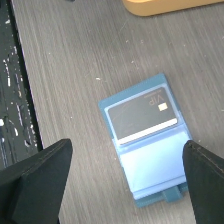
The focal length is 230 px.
distance camera the card holder at x=153, y=169
Options: 11.3in | 5.5in
=> 11.3in
depth check: the point at x=205, y=190 vs the point at x=200, y=64, which is farther
Options: the point at x=205, y=190 | the point at x=200, y=64
=> the point at x=200, y=64
Can you estimate how far the card holder at x=153, y=169 is from the point at x=218, y=60?
Options: 3.2in | 6.8in | 4.6in
=> 6.8in
What is the distance between the camera and the point at x=66, y=120?
Options: 9.1in | 13.9in
=> 13.9in
Depth reading at the point at x=77, y=170?
Options: 21.4in | 34.7in | 8.2in | 13.2in
=> 13.2in
How distant is the point at x=77, y=170 from the point at x=43, y=33?
Options: 9.2in | 5.1in
=> 9.2in
